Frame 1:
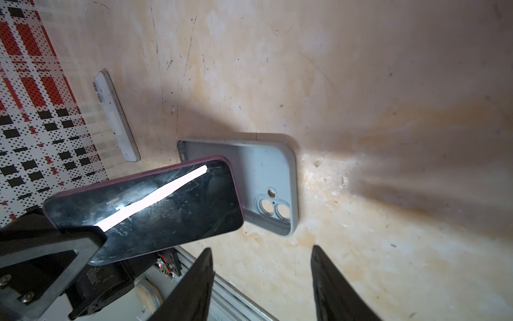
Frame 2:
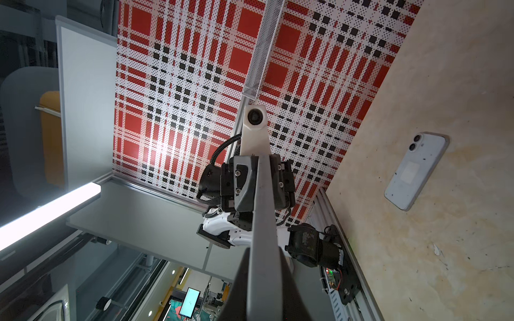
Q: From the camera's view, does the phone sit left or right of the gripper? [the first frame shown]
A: Left.
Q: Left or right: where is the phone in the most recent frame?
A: Right.
